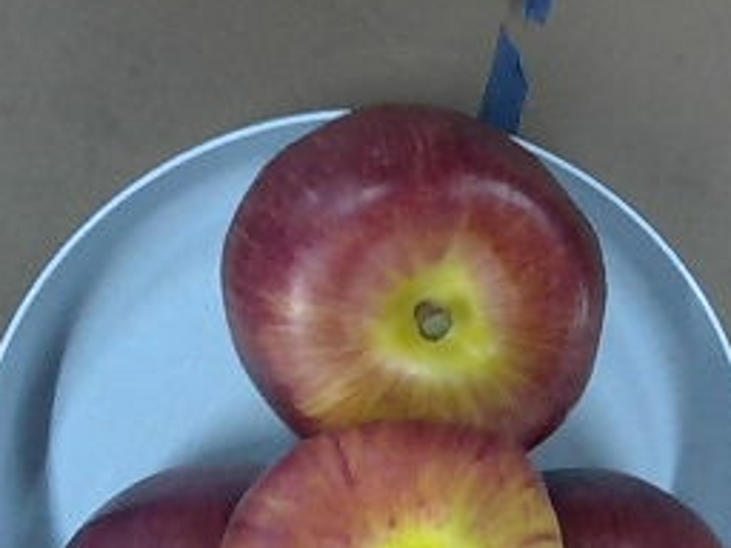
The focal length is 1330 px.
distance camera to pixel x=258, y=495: 227 mm.
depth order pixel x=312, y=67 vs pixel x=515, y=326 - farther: Pixel x=312, y=67.
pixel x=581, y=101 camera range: 314 mm.
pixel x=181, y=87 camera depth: 310 mm.
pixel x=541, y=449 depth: 317 mm.
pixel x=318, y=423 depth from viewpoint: 255 mm.
